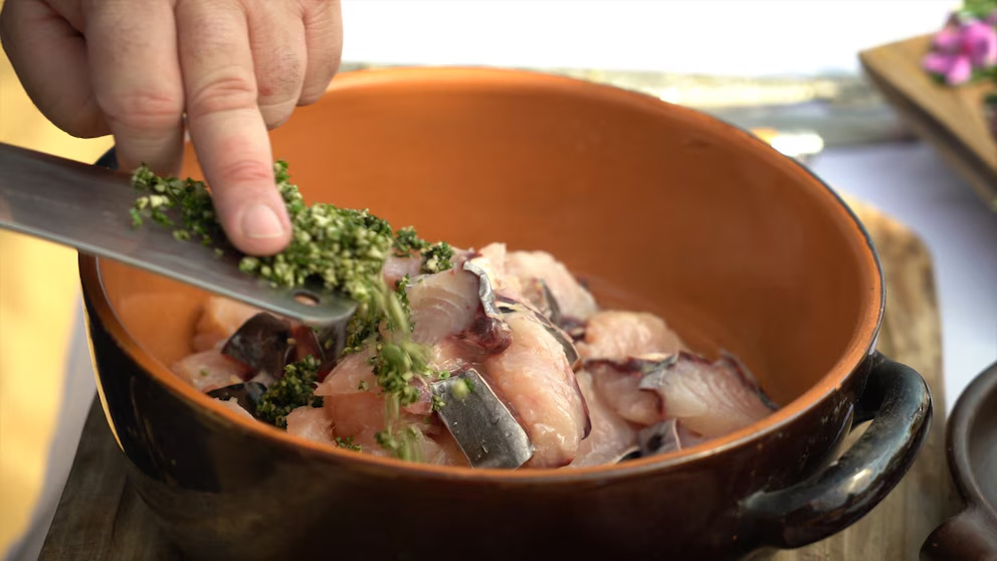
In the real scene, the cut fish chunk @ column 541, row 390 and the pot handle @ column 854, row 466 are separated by 95 mm, point to point.
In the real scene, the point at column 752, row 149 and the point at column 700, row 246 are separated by 52 mm, point to point.
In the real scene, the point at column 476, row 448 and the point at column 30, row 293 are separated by 272 mm, point to point.
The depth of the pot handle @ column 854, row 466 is 369 mm.
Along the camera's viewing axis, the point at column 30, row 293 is 587 mm out.
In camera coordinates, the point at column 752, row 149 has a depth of 525 mm.
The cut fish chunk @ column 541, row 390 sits 415 mm from the camera.
